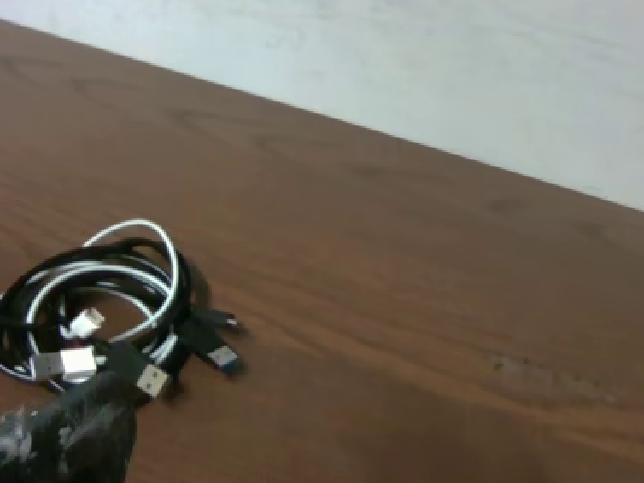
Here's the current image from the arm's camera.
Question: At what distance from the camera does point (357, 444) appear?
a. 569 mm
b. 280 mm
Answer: b

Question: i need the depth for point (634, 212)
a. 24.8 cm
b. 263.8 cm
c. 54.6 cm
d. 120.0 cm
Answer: c

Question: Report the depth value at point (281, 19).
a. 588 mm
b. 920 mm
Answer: a

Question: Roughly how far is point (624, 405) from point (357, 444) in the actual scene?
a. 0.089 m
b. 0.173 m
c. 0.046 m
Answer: b

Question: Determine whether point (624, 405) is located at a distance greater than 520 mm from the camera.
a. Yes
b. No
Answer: b

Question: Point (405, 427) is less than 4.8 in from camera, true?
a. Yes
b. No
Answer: b

